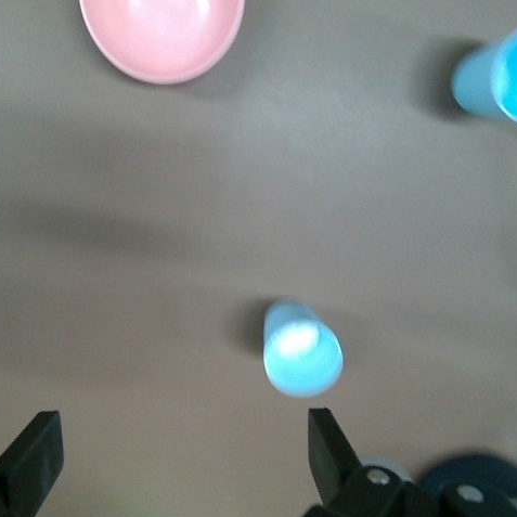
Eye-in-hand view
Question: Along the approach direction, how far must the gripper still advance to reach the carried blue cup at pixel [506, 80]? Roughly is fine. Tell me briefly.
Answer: Close to 10 inches.

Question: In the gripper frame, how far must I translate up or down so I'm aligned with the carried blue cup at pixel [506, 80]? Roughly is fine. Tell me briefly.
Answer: Approximately 8 inches up.

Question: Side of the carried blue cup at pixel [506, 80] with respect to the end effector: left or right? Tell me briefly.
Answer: Right, no doubt.

